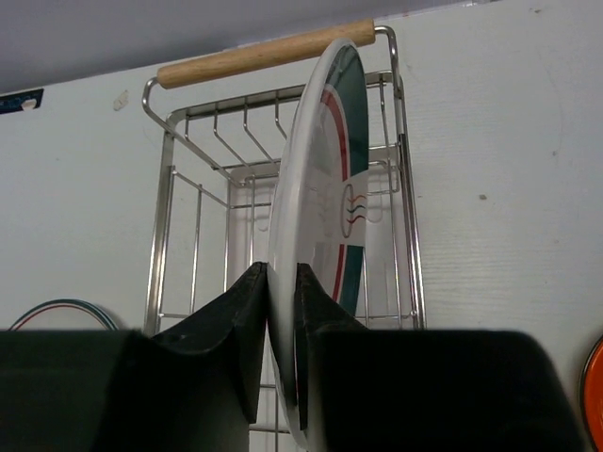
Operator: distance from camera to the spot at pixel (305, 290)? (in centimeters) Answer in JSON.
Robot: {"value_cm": 10.9}
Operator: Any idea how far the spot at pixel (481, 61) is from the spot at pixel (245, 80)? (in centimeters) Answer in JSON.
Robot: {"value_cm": 26.4}
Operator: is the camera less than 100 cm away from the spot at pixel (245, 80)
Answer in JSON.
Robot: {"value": true}
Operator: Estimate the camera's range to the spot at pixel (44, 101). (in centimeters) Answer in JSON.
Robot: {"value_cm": 55.5}
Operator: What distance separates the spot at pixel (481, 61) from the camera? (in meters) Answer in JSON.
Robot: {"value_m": 0.372}
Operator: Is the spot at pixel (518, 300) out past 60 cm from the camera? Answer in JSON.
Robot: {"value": false}
